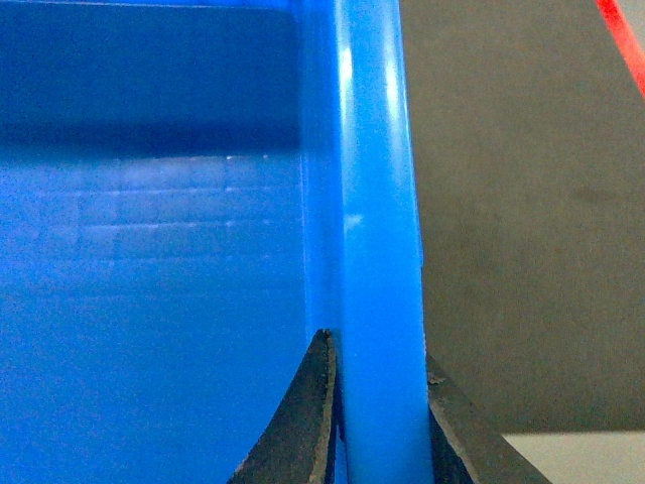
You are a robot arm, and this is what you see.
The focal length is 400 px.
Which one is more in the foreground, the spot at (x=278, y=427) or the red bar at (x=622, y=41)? The spot at (x=278, y=427)
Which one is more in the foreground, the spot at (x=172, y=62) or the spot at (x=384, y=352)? The spot at (x=384, y=352)
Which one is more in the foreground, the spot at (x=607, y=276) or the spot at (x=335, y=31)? The spot at (x=335, y=31)
